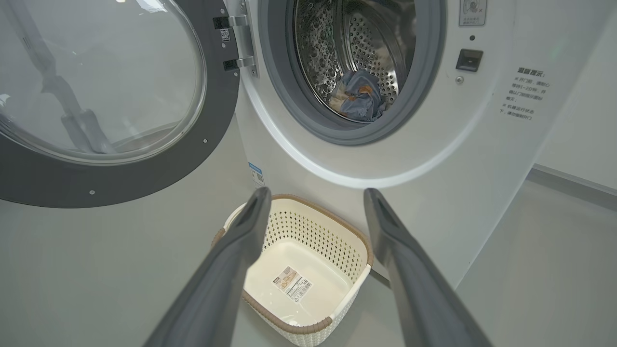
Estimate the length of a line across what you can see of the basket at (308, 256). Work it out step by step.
Real span ≈ 22.8 cm
Edges: (270, 325), (332, 214)
Span in the image = √((332 − 270)² + (325 − 214)²) = 127 px
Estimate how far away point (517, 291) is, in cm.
47.8
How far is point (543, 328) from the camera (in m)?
0.420
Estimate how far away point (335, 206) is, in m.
0.474
